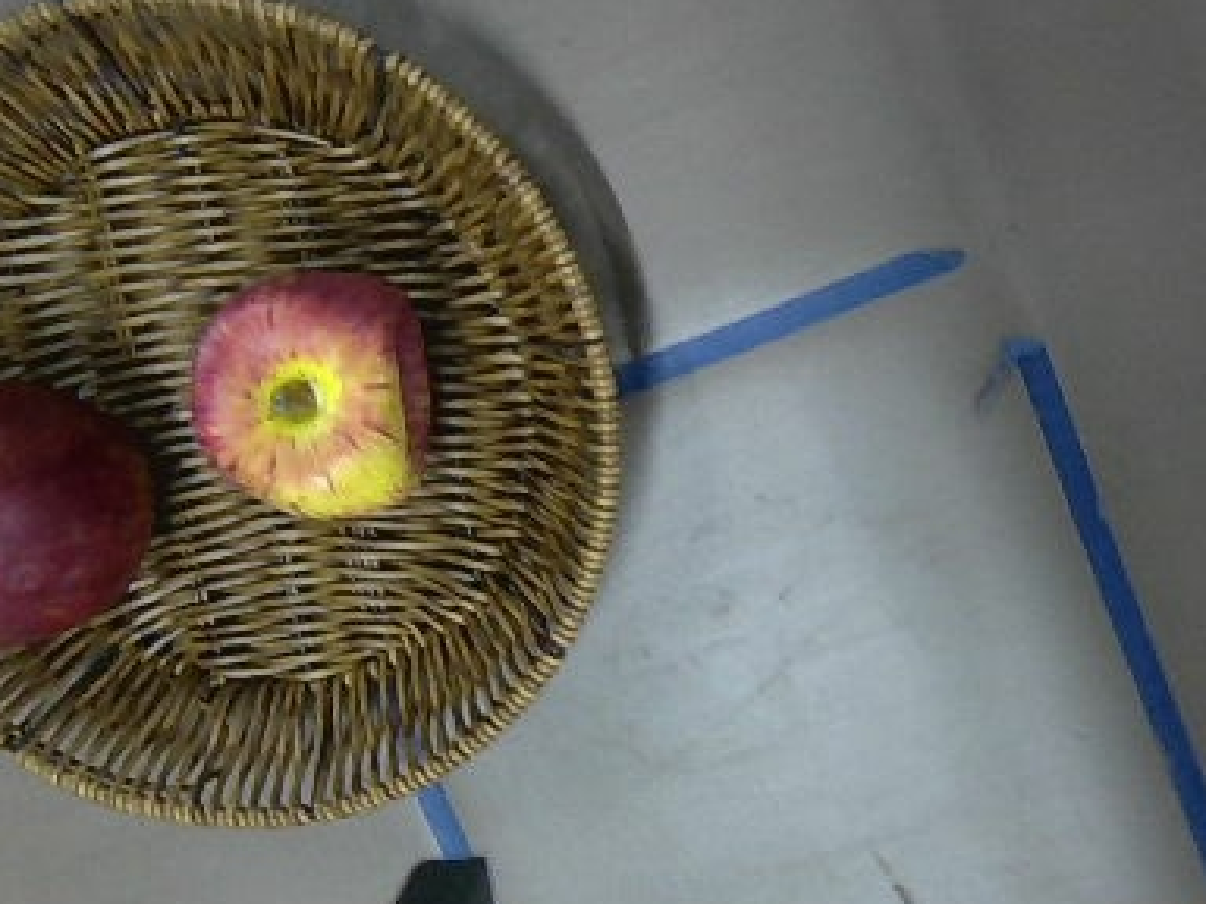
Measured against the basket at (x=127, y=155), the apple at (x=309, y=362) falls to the right in the image.
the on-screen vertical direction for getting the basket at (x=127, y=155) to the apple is down
